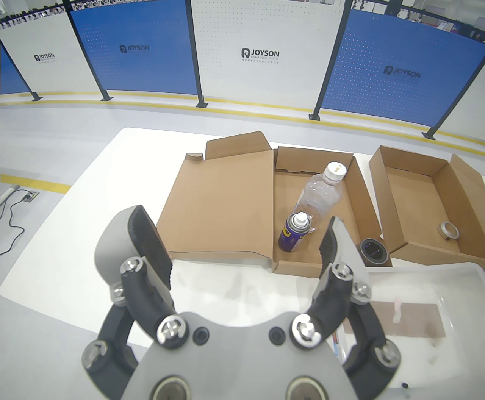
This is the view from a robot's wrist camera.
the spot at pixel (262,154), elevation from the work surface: 0.062 meters.
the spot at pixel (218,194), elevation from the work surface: 0.032 meters.
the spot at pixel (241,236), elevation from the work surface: 0.052 meters.
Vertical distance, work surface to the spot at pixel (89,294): 0.000 meters.
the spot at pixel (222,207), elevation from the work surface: 0.036 meters.
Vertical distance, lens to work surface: 0.382 meters.
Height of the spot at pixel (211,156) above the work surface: 0.026 meters.
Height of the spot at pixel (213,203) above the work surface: 0.029 meters.
